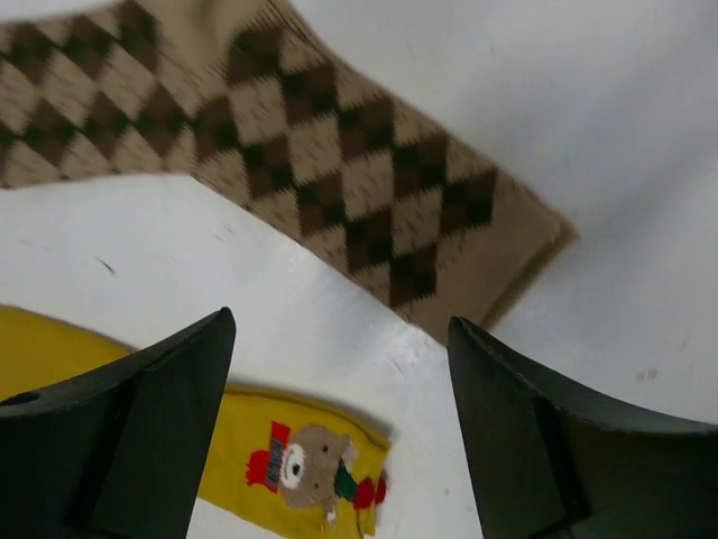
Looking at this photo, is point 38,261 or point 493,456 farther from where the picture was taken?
point 38,261
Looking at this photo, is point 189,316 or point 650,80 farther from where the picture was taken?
point 189,316
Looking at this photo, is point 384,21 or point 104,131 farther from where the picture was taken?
point 104,131
